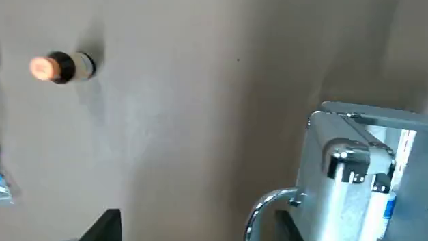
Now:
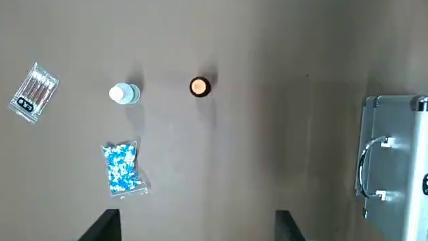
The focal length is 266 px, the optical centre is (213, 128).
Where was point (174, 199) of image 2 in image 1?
[53, 212]
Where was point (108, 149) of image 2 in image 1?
out of view
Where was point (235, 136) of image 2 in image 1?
[130, 138]
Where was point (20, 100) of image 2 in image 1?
out of view
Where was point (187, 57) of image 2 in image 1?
[58, 17]
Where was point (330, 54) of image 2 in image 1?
[274, 28]
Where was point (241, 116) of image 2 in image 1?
[139, 111]
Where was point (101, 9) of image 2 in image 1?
out of view
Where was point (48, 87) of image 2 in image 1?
out of view
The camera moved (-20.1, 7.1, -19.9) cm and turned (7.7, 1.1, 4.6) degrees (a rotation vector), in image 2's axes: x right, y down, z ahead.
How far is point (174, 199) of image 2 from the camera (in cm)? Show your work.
In image 1: (53, 212)
Lens distortion: small
Corrected for the turn = (53, 212) rotated by (-7.7, -1.1, -4.6) degrees = (46, 269)
Parallax in x = 46 - 174 = -128 px
Pixels from centre = 46 - 213 = -167 px
Depth = (focal length · move right - pixels from centre · move ahead) / parallax = (266 · (-20.1) - (-167) · (-19.9)) / (-128) = (-5346.6 - 3323.3) / (-128) = -8669.9 / (-128) = 67.7 cm
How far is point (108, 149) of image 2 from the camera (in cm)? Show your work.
In image 1: out of view, so can't triangulate
Estimated depth ≈ 64.5 cm
